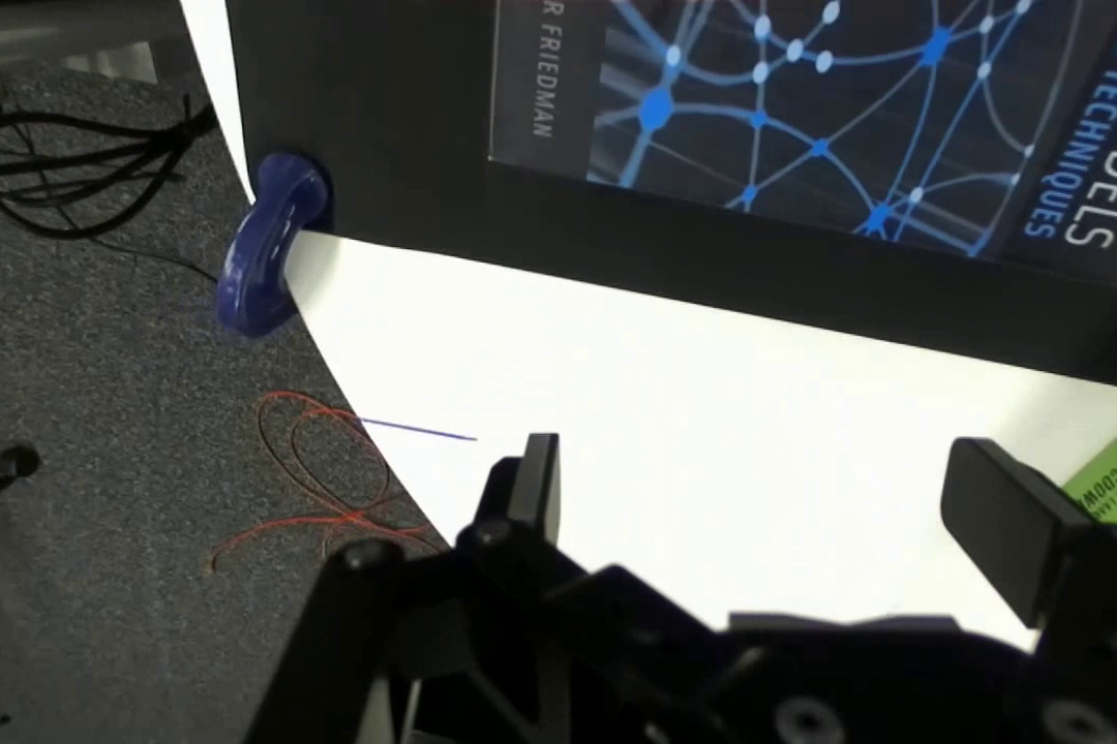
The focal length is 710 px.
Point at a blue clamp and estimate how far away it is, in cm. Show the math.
Location: (264, 252)
Endpoints: (244, 335), (307, 156)
Apparent size = √((307 - 244)² + (335 - 156)²) = 190 px
Actual size ≈ 8.7 cm
Distance = focal length × actual size / apparent size = 710 × 8.7 / 190 = 32.5 cm
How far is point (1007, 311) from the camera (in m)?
0.287
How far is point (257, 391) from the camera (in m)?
1.359
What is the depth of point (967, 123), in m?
0.172
